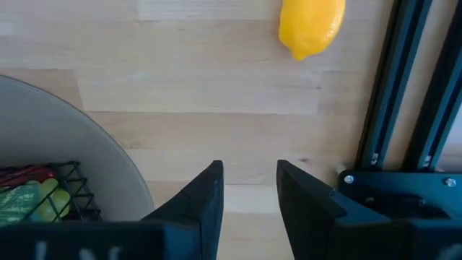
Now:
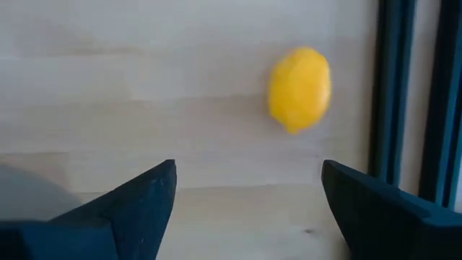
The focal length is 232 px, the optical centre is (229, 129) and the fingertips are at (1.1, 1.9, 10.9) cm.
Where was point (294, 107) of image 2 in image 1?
[304, 31]
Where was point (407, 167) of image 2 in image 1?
[408, 105]
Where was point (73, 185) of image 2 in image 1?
[85, 104]
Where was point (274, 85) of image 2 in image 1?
[287, 9]
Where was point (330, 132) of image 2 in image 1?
[337, 62]
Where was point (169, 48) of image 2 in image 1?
out of view
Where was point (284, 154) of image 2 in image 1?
[288, 83]
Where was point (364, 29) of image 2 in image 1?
out of view
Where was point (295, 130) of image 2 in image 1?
[302, 56]
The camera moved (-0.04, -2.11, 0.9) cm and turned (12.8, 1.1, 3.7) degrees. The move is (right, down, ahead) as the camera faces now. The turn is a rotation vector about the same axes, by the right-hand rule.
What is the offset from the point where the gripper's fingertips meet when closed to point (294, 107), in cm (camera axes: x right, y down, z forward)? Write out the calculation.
In image 1: (304, 31)
Lens distortion: small
With the camera's turn undone = (304, 31) rotated by (-12.8, -1.1, -3.7) degrees = (290, 84)
Disparity in y = 84 − 107 = -23 px
Pixels from centre = 84 − 129 = -45 px
Depth = (focal length × move down − pixels from centre × move ahead) / disparity = (232 × (-2.11) − (-45) × 0.9) / (-23) = (-489.52 − (-40.5)) / (-23) = -449.02 / (-23) = 19.5 cm
Right of the camera = (x − centre x) × depth / focal length = (294 − 229) × 19.5 / 232 = 5.5 cm
Down from the camera = (y − centre y) × depth / focal length = (107 − 129) × 19.5 / 232 = -1.8 cm
Offset = (right, down, depth) − fingertips = (5.5, -1.8, 19.5) − (1.1, 1.9, 10.9) = (4.4, -3.7, 8.6) cm
Would closing now pinch that exact spot? no
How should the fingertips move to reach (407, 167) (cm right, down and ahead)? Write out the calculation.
In image 1: (408, 105)
Lens distortion: small
With the camera's turn undone = (408, 105) rotated by (-12.8, -1.1, -3.7) degrees = (400, 146)
Disparity in y = 146 − 167 = -21 px
Pixels from centre = 146 − 129 = 17 px
Depth = (focal length × move down − pixels from centre × move ahead) / disparity = (232 × (-2.11) − 17 × 0.9) / (-21) = (-489.52 − 15.3) / (-21) = -504.82 / (-21) = 24.0 cm
Right of the camera ≈ 18.7 cm
Down from the camera ≈ 4.0 cm
Offset = (right, down, depth) − fingertips = (18.7, 4.0, 24.0) − (1.1, 1.9, 10.9) = (17.6, 2.1, 13.1) cm
Would closing now pinch that exact spot? no
